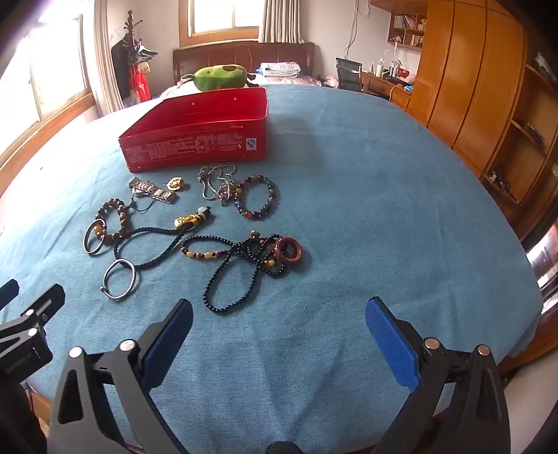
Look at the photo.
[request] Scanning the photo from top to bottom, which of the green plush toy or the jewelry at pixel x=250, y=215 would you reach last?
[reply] The jewelry.
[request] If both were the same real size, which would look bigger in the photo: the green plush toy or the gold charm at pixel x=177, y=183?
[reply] The gold charm.
